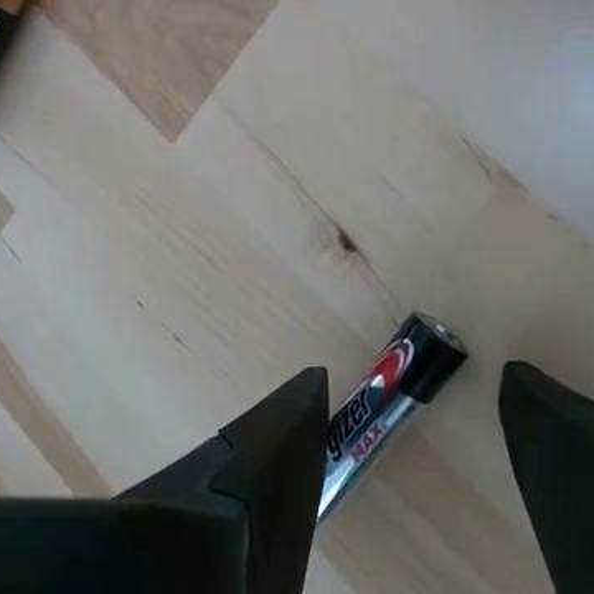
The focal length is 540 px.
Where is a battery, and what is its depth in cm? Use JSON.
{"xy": [423, 353], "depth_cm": 9.1}
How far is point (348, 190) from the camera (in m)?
0.097
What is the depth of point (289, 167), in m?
0.100
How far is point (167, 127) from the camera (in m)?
0.106
